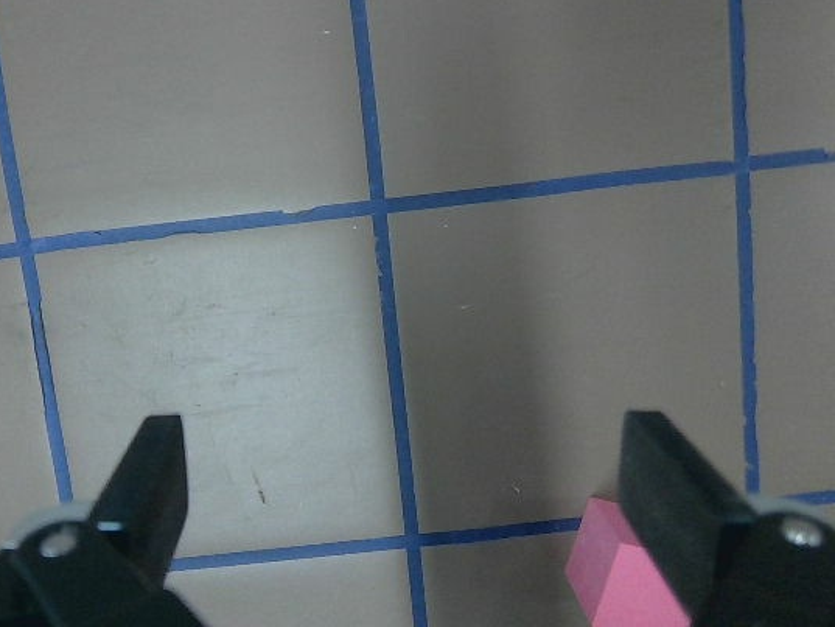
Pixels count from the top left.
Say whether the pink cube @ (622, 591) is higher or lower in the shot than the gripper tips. lower
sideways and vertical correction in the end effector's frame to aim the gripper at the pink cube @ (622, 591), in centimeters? right 15.0 / down 22.5
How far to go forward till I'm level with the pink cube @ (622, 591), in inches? 9.7
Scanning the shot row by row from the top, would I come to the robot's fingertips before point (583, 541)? yes
